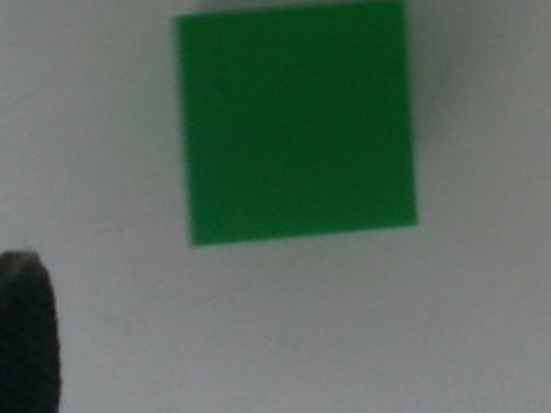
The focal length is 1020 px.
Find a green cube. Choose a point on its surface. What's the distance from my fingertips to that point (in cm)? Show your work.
Where the fingertips would meet: at (368, 329), depth ≈ 11.9 cm
Green cube: at (293, 69), depth ≈ 21.7 cm
Forward = object depth - fingertip depth = 21.7 - 11.9 = 9.8 cm
Right of the fingertips ≈ -1.0 cm
Down from the fingertips ≈ -2.9 cm
Straight-line distance = √(forward² + right² + down²) = √(9.8² + (-1.0)² + (-2.9)²) = 10.3 cm
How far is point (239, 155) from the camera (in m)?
0.218
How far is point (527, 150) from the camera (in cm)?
26.9
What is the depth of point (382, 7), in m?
0.218
